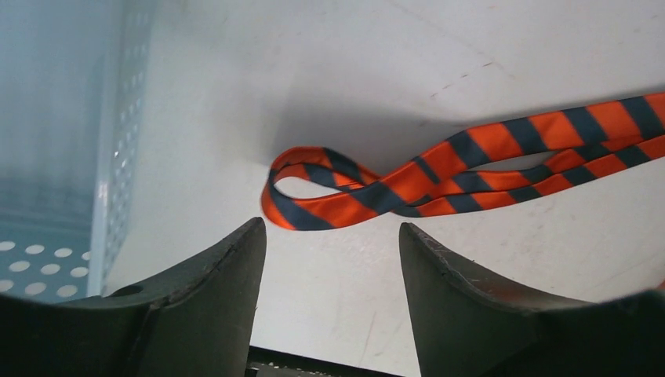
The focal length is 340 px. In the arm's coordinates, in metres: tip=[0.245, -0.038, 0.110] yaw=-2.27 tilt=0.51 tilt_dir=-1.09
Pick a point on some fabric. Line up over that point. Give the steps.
Fabric: pixel (605, 137)
Going straight down, the gripper lands at: (302, 163)
Gap right in the picture: about 0.264 m
Gap up in the picture: about 0.000 m
Picture right, in the arm's axes = (cos(yaw), sin(yaw)) = (cos(-2.27), sin(-2.27)) = (-0.644, -0.765)
Picture up, in the arm's axes = (-sin(yaw), cos(yaw)) = (0.765, -0.644)
Move = gap right * picture right + gap up * picture up = 0.264 * (-0.644, -0.765) + 0.000 * (0.765, -0.644) = (-0.170, -0.202) m
Target = tip + move = (0.245, -0.038) + (-0.170, -0.202) = (0.075, -0.240) m
Length of the move = sqrt((-0.170)^2 + (-0.202)^2) = 0.264 m
Already lined up (within 0.02 m)? 0.264 >= 0.02, so no
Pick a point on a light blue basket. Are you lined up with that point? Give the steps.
Light blue basket: pixel (72, 41)
Going straight down, the gripper lands at: (302, 163)
Gap right in the picture: about -0.125 m
Gap up in the picture: about 0.077 m
Picture right, in the arm's axes = (cos(yaw), sin(yaw)) = (cos(-2.27), sin(-2.27)) = (-0.644, -0.765)
Picture up, in the arm's axes = (-sin(yaw), cos(yaw)) = (0.765, -0.644)
Move = gap right * picture right + gap up * picture up = -0.125 * (-0.644, -0.765) + 0.077 * (0.765, -0.644) = (0.139, 0.046) m
Target = tip + move = (0.245, -0.038) + (0.139, 0.046) = (0.384, 0.008) m
Length of the move = sqrt(0.139^2 + 0.046^2) = 0.146 m
Lined up (within 0.02 m)? 0.146 >= 0.02, so no
